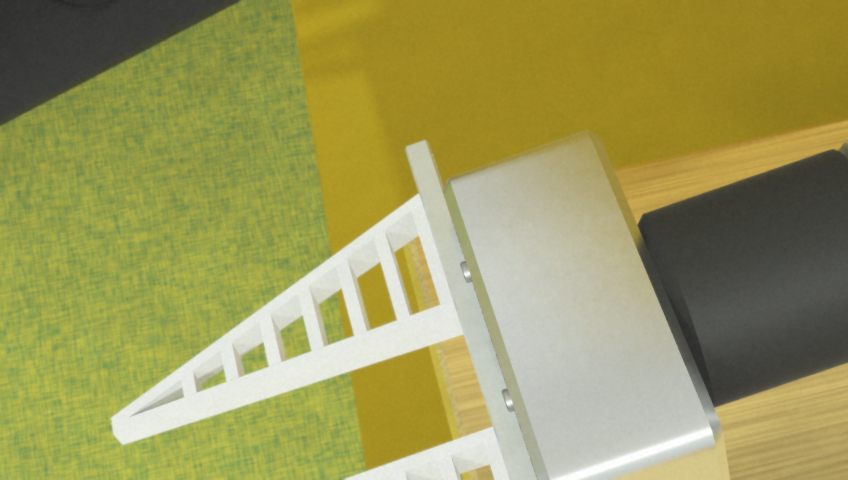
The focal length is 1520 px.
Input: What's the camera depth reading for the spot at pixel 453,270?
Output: approximately 351 millimetres
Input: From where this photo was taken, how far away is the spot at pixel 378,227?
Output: approximately 363 millimetres
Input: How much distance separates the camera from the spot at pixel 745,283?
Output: approximately 315 millimetres
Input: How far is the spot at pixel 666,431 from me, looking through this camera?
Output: approximately 299 millimetres
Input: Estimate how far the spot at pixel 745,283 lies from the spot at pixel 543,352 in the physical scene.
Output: approximately 44 millimetres
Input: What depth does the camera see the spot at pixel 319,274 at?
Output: approximately 360 millimetres
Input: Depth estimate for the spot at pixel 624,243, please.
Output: approximately 325 millimetres
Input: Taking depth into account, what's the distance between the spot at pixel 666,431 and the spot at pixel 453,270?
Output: approximately 73 millimetres
